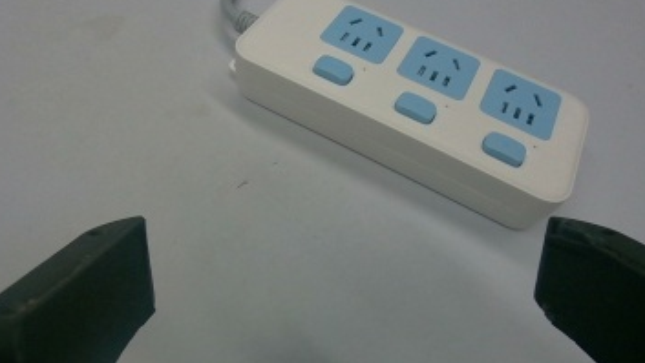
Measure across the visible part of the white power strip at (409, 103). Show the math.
Real size ≈ 16.4 cm
Edges: (248, 30), (574, 177)
Apparent size = √((574 - 248)² + (177 - 30)²) = 358 px
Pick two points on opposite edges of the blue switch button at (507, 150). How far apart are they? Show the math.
Real size ≈ 1.8 cm
Edges: (484, 138), (523, 158)
Apparent size = √((523 - 484)² + (158 - 138)²) = 44 px
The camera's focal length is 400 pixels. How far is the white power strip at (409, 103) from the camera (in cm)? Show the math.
Distance = focal length × real size / apparent size = 400 × 16.4 / 358 = 18.3 cm
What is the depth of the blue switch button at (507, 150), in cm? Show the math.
Distance = focal length × real size / apparent size = 400 × 1.8 / 44 = 16.4 cm
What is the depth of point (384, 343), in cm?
15.7
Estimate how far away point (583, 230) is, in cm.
7.9
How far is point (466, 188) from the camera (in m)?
0.179
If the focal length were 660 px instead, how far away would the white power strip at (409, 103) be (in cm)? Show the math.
Distance = focal length × real size / apparent size = 660 × 16.4 / 358 = 30.2 cm
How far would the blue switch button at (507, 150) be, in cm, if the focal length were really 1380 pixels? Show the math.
Distance = focal length × real size / apparent size = 1380 × 1.8 / 44 = 56.5 cm
